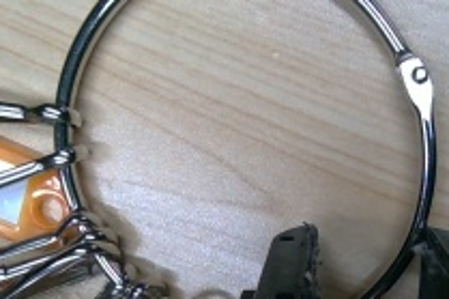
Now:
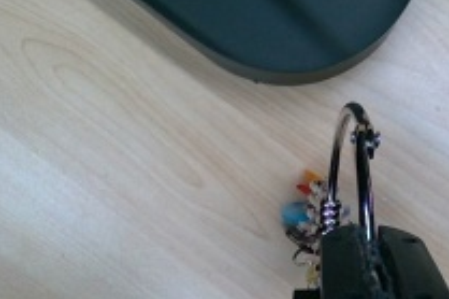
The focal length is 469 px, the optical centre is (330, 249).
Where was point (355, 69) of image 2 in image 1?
out of view
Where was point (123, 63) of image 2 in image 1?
out of view
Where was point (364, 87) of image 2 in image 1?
out of view
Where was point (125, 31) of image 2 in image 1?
out of view
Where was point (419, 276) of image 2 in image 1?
on the gripper
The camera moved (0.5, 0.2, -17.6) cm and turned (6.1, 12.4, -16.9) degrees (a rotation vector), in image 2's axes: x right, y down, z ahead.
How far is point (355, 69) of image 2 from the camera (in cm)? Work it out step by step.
In image 1: out of view, so can't triangulate
Depth by eye ≈ 27.6 cm
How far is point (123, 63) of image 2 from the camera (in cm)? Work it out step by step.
In image 1: out of view, so can't triangulate
Depth by eye ≈ 26.5 cm
